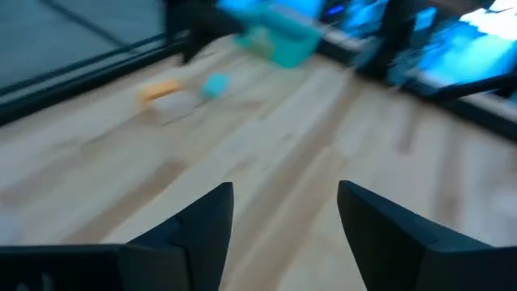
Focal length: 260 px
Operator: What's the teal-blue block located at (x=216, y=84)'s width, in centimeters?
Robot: 3.9
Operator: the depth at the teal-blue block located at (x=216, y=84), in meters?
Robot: 0.472
